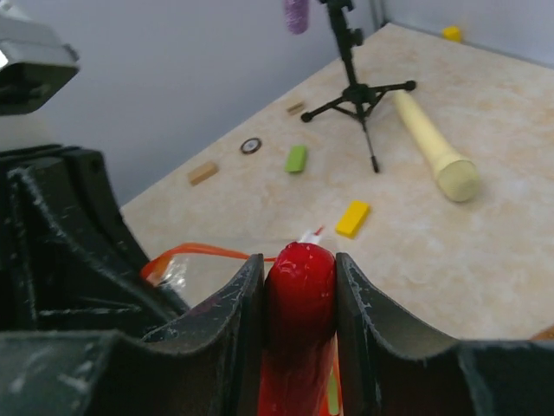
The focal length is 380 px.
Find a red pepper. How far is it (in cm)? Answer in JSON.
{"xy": [300, 279], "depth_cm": 12.1}
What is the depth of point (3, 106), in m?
0.171
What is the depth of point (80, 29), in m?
0.549
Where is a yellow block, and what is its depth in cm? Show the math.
Position in the image: (357, 212)
Opposite edges: (343, 235), (363, 202)
Apparent size = √((363 - 343)² + (235 - 202)²) = 39 px
Real size ≈ 5.1 cm
Depth = focal length · real size / apparent size = 380 · 5.1 / 39 = 49.7 cm
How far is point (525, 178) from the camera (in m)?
0.454
